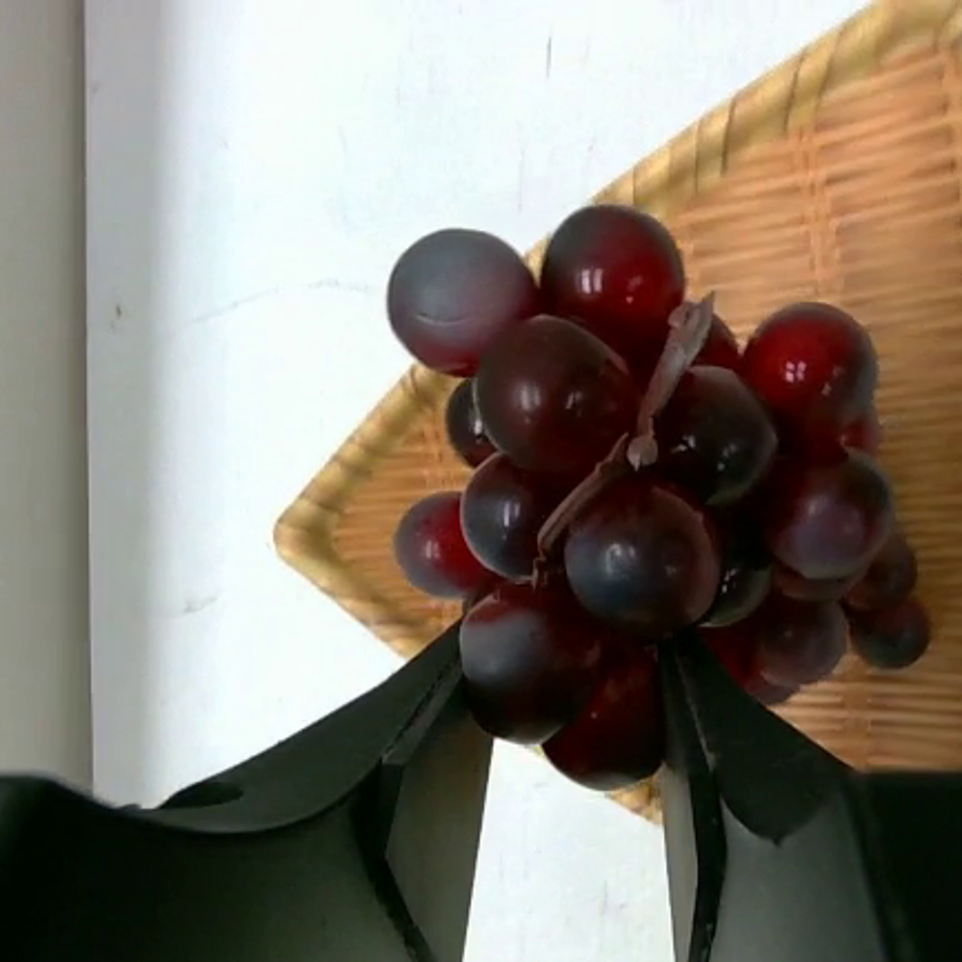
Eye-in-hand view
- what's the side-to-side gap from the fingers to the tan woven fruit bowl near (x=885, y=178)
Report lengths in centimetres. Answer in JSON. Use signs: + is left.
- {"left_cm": -7.2}
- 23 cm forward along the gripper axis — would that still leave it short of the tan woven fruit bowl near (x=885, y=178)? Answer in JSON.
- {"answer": false}
